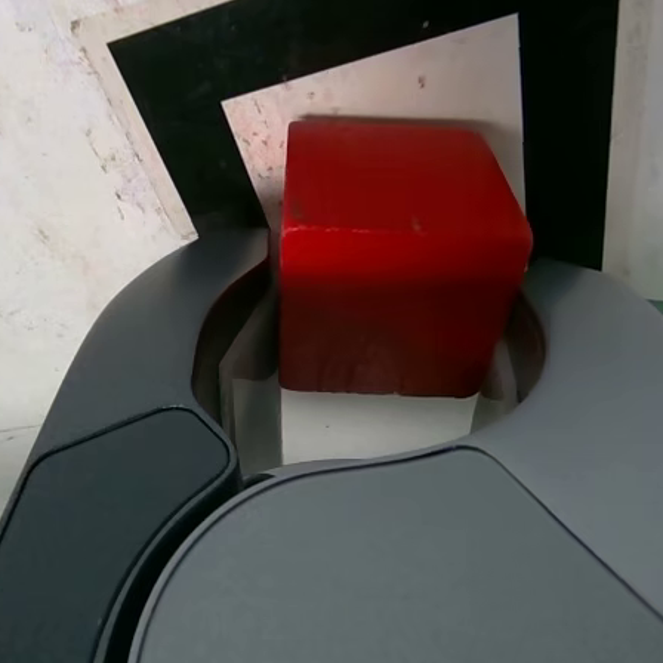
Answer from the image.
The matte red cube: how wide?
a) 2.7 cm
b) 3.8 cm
b
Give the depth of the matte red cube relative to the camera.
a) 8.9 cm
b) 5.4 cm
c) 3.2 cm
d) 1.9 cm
a
